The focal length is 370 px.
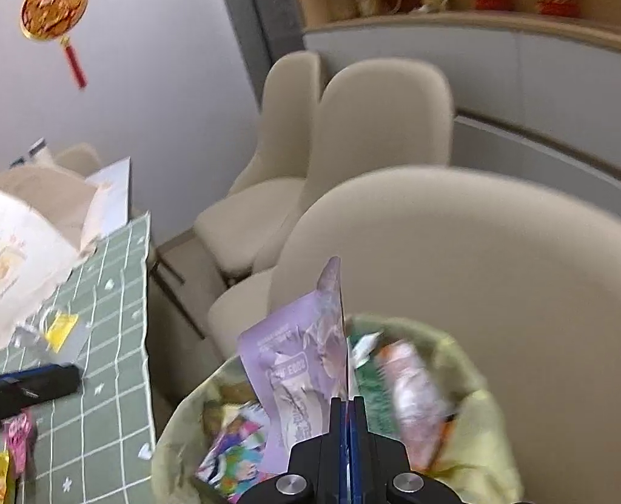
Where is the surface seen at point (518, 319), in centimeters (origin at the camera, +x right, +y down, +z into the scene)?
(12.7, 3.8, 20.3)

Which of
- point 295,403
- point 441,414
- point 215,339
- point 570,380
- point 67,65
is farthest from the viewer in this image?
point 67,65

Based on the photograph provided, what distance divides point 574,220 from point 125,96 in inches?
80.69

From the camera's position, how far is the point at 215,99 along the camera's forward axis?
6.244 feet

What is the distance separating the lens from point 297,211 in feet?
3.28

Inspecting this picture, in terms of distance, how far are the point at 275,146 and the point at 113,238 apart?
0.84m

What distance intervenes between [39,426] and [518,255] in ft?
1.56

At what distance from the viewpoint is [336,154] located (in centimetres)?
81.3

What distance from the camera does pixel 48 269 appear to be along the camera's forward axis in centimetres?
54.5

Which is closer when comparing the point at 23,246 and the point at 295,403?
the point at 295,403

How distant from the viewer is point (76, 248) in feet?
1.93

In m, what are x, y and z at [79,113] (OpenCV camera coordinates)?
(-1.206, -0.775, 1.608)

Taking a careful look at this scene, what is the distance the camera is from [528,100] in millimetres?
516

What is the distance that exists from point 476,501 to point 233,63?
6.976 feet

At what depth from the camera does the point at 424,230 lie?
24.3 cm

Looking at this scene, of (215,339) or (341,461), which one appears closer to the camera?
(341,461)

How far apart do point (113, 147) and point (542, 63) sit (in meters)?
1.95

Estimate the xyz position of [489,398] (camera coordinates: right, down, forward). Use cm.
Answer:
(10.3, 8.2, 18.6)

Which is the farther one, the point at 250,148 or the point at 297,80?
the point at 250,148

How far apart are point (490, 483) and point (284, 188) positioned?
1236mm

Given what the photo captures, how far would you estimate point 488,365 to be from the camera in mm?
219

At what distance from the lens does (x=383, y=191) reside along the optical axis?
262 millimetres

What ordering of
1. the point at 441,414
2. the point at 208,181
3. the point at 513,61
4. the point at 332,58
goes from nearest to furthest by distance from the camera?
the point at 441,414, the point at 513,61, the point at 332,58, the point at 208,181
